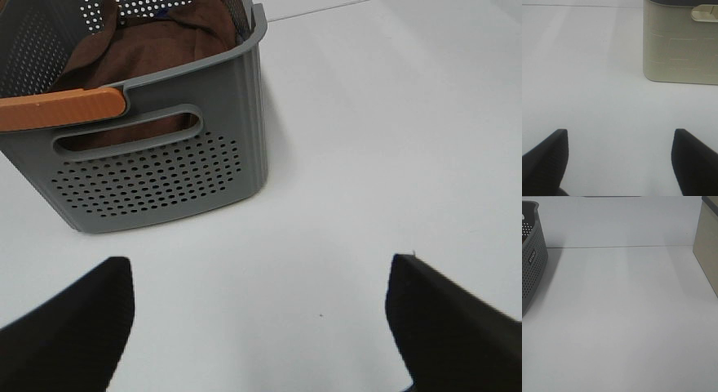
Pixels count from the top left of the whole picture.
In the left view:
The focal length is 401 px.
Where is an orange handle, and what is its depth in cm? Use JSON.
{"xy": [62, 107], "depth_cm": 28.6}
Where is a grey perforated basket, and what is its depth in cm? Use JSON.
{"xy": [155, 175], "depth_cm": 37.2}
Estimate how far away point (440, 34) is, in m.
0.628
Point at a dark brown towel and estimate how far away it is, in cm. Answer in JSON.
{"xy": [155, 45], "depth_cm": 45.2}
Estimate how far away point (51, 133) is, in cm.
31.3
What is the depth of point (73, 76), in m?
0.427
